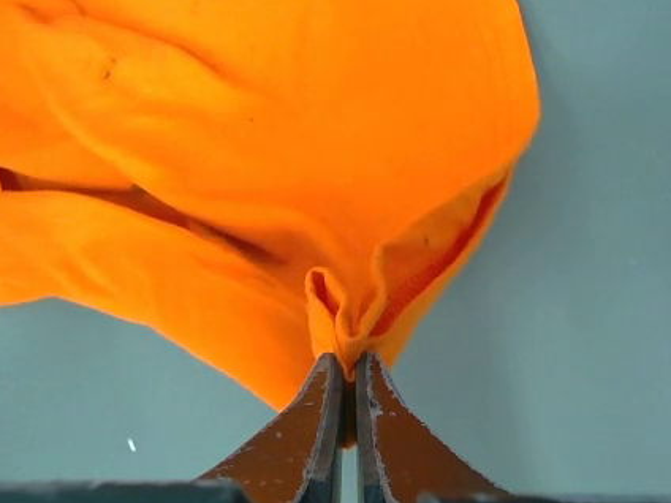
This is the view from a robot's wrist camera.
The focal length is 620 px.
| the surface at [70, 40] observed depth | 36 cm |
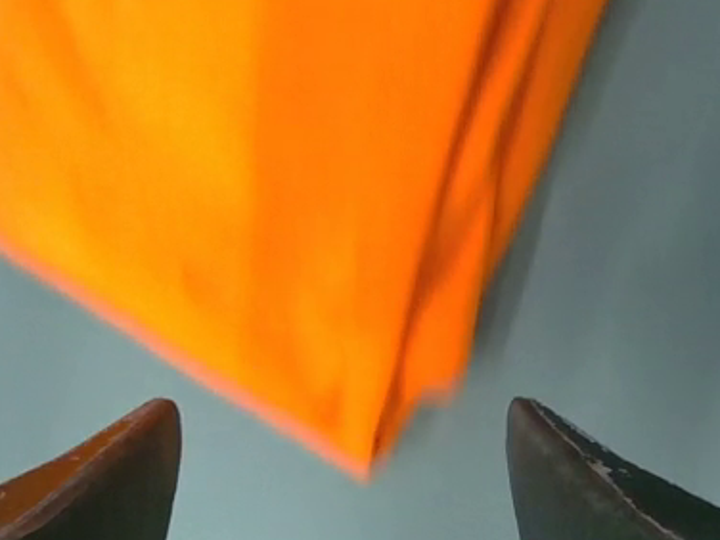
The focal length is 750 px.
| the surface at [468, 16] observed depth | 16 cm |
